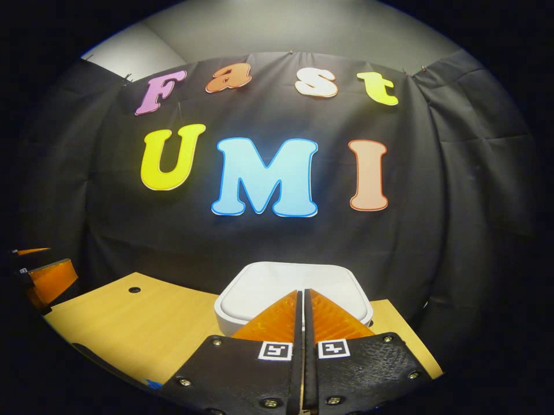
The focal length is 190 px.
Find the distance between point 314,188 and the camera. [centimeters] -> approximately 57.1 centimeters
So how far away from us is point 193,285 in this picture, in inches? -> approximately 23.0 inches
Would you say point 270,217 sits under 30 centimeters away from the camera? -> no
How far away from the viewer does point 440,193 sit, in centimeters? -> approximately 53.0 centimeters
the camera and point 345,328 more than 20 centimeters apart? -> no
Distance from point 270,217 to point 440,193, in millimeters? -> approximately 693 millimeters
